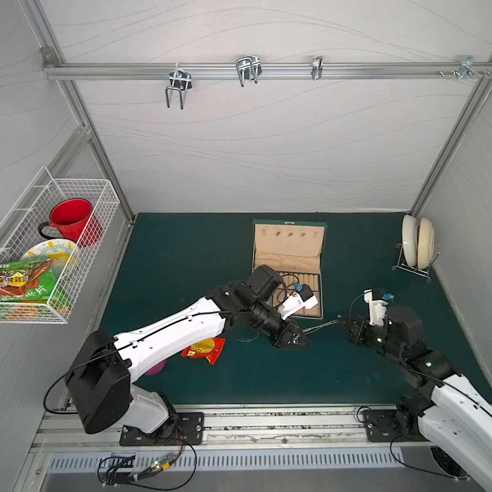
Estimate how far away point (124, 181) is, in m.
1.143
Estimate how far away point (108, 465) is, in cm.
71.1
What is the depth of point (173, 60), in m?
0.811
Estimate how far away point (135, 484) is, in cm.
67.3
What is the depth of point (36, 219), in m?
0.711
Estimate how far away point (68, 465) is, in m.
0.704
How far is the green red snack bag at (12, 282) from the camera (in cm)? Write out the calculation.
Physical size: about 7.2 cm
Edges: (11, 262), (14, 301)
Apparent size = sqrt((14 - 11)^2 + (301 - 262)^2) = 39 px
Focal length: about 300 px
Distance = focal length * physical size / apparent size = 300 * 7.2 / 39 = 55.4 cm
